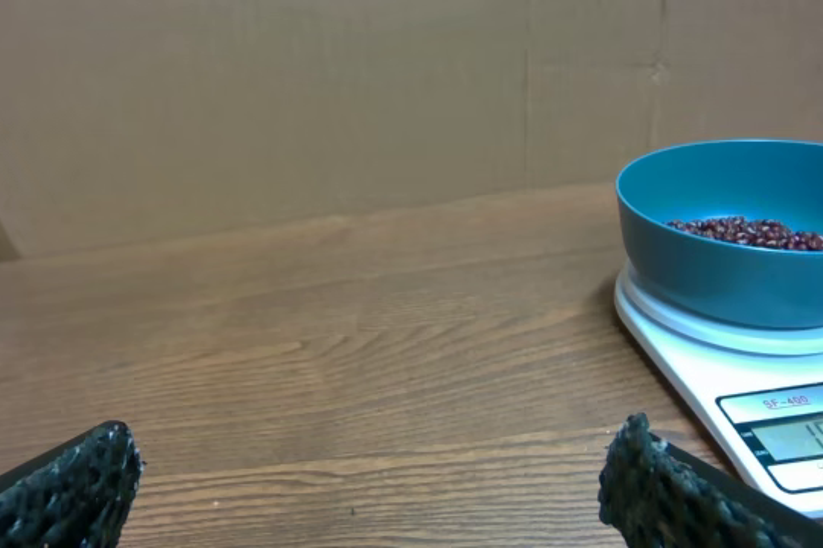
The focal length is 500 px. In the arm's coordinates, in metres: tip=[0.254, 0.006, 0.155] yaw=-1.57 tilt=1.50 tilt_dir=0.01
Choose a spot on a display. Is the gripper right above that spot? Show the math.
Display: at (816, 436)
Spot straight below the gripper: below the image
Gap right in the image ≈ 0.200 m
Gap up in the image ≈ 0.104 m
Image right, in the arm's axes = (cos(yaw), sin(yaw)) = (cos(-1.57), sin(-1.57)) = (0.001, -1.000)
Image up, in the arm's axes = (-sin(yaw), cos(yaw)) = (1.000, 0.001)
Move = gap right · image right + gap up · image up = 0.200 · (0.001, -1.000) + 0.104 · (1.000, 0.001) = (0.104, -0.200) m
Target = tip + move = (0.254, 0.006) + (0.104, -0.200) = (0.358, -0.194) m
Distance to move = √(0.104² + (-0.200)²) = 0.225 m
Lined up (within 0.02 m)? 0.225 ≥ 0.02, so no
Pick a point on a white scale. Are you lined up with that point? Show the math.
White scale: at (768, 382)
Spot straight below the gripper: below the image
Gap right in the image ≈ 0.198 m
Gap up in the image ≈ 0.137 m
Image right, in the arm's axes = (cos(yaw), sin(yaw)) = (cos(-1.57), sin(-1.57)) = (0.001, -1.000)
Image up, in the arm's axes = (-sin(yaw), cos(yaw)) = (1.000, 0.001)
Move = gap right · image right + gap up · image up = 0.198 · (0.001, -1.000) + 0.137 · (1.000, 0.001) = (0.137, -0.198) m
Target = tip + move = (0.254, 0.006) + (0.137, -0.198) = (0.391, -0.192) m
Distance to move = √(0.137² + (-0.198)²) = 0.241 m
Lined up (within 0.02 m)? 0.241 ≥ 0.02, so no
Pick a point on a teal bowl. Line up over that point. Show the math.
Teal bowl: at (790, 181)
Spot straight below the gripper: below the image
Gap right in the image ≈ 0.282 m
Gap up in the image ≈ 0.267 m
Image right, in the arm's axes = (cos(yaw), sin(yaw)) = (cos(-1.57), sin(-1.57)) = (0.001, -1.000)
Image up, in the arm's axes = (-sin(yaw), cos(yaw)) = (1.000, 0.001)
Move = gap right · image right + gap up · image up = 0.282 · (0.001, -1.000) + 0.267 · (1.000, 0.001) = (0.267, -0.282) m
Target = tip + move = (0.254, 0.006) + (0.267, -0.282) = (0.521, -0.276) m
Distance to move = √(0.267² + (-0.282)²) = 0.388 m
Lined up before moving (within 0.02 m)? 0.388 ≥ 0.02, so no
